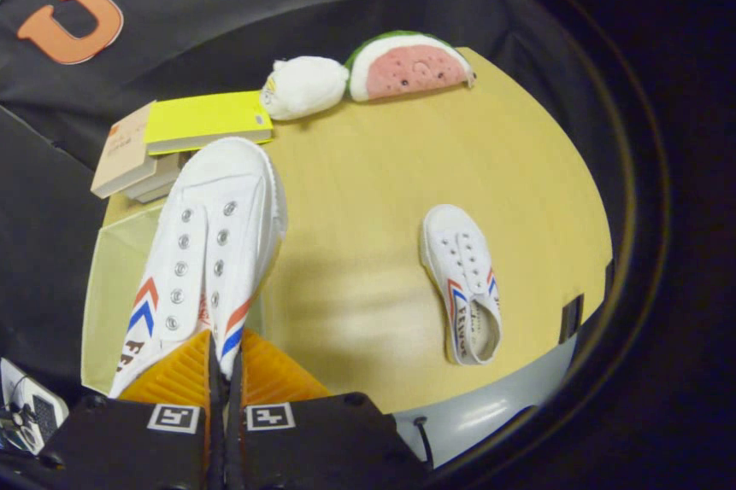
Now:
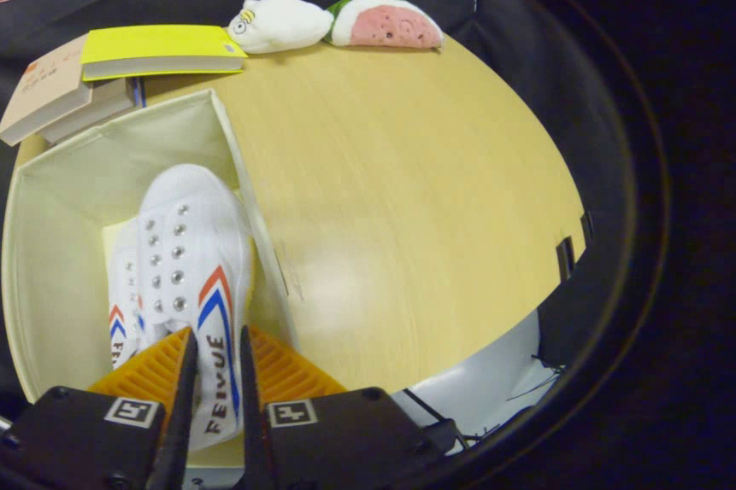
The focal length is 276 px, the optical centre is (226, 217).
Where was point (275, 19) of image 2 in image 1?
[291, 88]
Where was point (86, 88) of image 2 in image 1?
[152, 160]
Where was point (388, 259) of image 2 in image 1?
[342, 307]
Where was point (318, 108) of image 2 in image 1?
[326, 174]
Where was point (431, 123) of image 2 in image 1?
[434, 178]
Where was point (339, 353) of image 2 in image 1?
hidden
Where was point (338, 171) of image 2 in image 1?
[325, 232]
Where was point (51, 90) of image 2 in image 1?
[126, 161]
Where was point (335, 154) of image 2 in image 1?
[327, 218]
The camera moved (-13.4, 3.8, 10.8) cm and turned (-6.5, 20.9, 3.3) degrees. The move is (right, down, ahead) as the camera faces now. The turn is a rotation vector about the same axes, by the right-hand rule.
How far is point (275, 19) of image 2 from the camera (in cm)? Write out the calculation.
Same point in image 1: (291, 88)
Lens distortion: too large to triangulate
Depth ≈ 31.3 cm
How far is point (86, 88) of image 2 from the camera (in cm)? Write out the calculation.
Same point in image 1: (152, 160)
Lens distortion: too large to triangulate
Depth ≈ 30.1 cm
